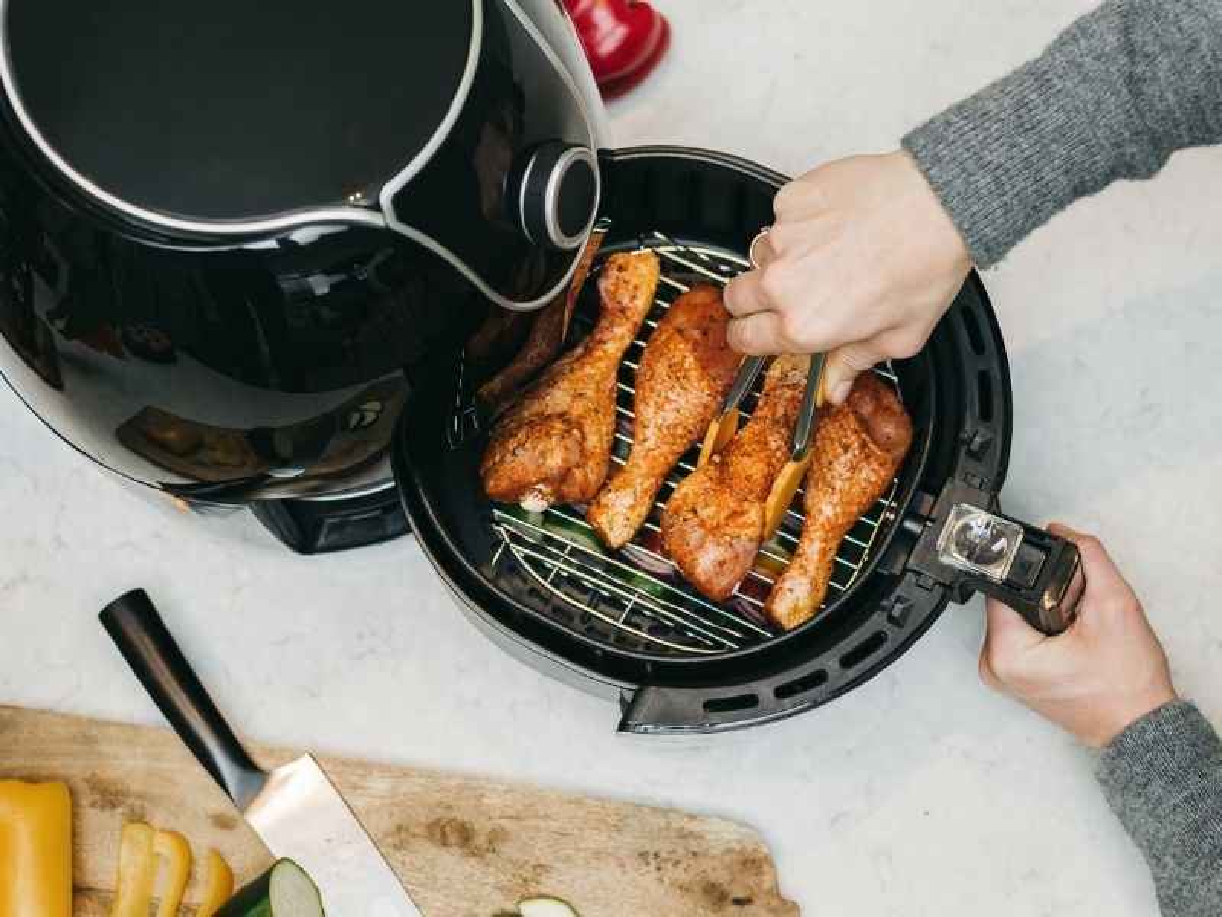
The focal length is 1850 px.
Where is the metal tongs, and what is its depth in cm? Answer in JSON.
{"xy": [796, 448], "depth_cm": 85.3}
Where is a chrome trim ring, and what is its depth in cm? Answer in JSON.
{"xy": [556, 190], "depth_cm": 71.0}
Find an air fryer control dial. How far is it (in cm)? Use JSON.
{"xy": [553, 194], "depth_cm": 71.0}
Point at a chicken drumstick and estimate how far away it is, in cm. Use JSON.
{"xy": [668, 408], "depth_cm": 87.5}
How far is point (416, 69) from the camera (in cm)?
68.4
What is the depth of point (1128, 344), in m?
0.957
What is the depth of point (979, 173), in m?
0.759
